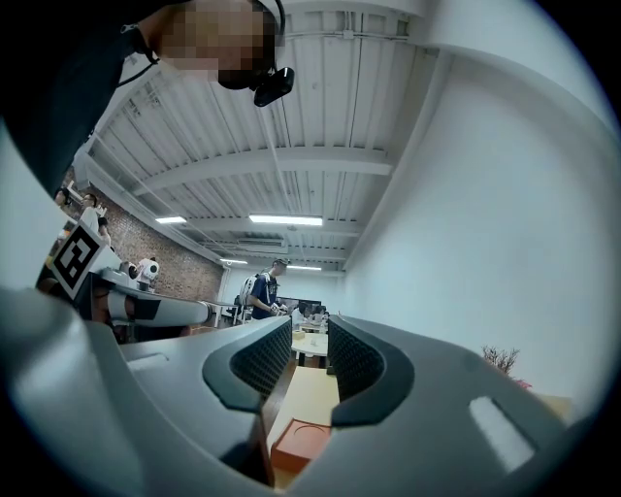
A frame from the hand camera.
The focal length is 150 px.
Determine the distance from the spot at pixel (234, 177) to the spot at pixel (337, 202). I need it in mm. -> Roughly 1999 mm in a straight line.
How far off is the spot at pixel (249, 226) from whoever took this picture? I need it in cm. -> Approximately 344.8 cm.
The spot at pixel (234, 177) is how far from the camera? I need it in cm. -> Maybe 228.4 cm.
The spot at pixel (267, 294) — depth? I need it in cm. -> Around 205.5 cm.
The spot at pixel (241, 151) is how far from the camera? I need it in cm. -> Close to 186.4 cm.
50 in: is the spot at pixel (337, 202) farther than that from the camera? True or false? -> True.
